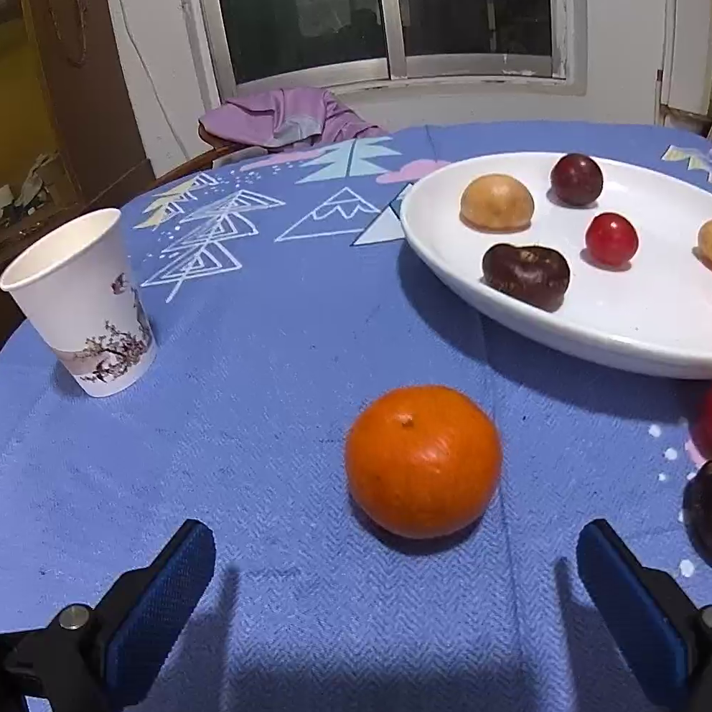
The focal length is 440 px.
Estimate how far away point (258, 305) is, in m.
0.24
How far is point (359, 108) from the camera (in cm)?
110.1
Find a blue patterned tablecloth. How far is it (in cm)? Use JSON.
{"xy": [272, 375], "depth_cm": 19.9}
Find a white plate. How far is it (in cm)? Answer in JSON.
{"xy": [651, 353], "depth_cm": 13.3}
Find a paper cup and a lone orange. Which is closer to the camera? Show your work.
Paper cup: at (82, 303), depth ≈ 16.4 cm
Lone orange: at (423, 460), depth ≈ 11.5 cm
Comparison: 11.5 < 16.4
Closer to the camera: lone orange
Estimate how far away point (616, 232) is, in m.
0.21
